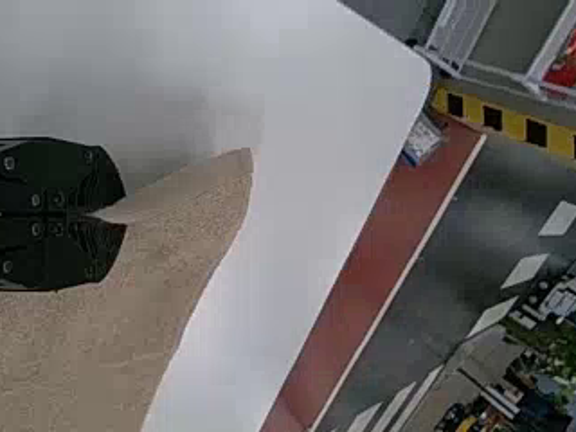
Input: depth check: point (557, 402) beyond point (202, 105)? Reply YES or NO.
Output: YES
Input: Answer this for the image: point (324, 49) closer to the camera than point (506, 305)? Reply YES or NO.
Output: YES
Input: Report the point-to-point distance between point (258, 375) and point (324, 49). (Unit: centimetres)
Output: 38.5
